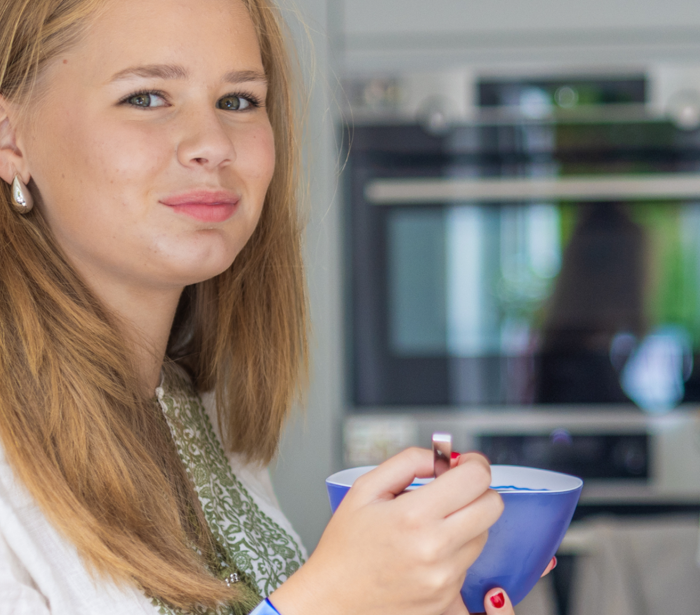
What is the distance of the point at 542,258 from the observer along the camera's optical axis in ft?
6.81

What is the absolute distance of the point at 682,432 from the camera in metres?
2.04

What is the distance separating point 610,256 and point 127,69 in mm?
1325

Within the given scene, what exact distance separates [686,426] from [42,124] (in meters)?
1.41

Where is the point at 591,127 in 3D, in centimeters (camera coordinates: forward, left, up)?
(207, -39, 29)

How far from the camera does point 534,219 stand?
208 cm

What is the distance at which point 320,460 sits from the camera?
213 centimetres

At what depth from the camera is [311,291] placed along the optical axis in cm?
213

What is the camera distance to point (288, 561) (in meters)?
1.01

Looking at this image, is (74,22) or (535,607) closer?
(74,22)

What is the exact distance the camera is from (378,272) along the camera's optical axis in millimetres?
2121

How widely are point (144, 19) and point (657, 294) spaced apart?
135cm

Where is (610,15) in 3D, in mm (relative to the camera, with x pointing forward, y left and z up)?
(2073, -422, 472)

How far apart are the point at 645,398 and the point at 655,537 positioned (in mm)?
223

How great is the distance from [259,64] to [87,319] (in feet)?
0.71

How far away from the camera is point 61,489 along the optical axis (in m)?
0.80

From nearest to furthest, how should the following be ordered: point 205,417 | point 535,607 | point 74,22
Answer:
point 74,22 < point 205,417 < point 535,607

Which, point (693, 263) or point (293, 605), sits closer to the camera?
point (293, 605)

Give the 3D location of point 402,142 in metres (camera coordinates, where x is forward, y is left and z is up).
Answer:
(2.10, -0.09, 0.27)

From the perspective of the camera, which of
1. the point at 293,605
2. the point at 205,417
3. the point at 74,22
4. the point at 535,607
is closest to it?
the point at 293,605

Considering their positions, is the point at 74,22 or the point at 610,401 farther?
the point at 610,401

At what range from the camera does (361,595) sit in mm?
705

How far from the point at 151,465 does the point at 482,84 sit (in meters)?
1.34
